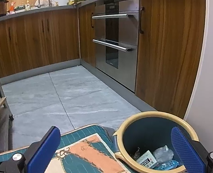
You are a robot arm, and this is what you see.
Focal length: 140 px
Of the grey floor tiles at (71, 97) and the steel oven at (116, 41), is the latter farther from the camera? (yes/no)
no

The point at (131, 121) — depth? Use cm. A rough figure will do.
Maybe 45 centimetres.

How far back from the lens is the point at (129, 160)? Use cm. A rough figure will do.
Close to 30 centimetres.

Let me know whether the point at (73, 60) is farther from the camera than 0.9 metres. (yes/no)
yes

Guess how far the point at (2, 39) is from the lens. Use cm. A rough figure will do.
115 centimetres.

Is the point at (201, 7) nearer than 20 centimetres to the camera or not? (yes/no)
no

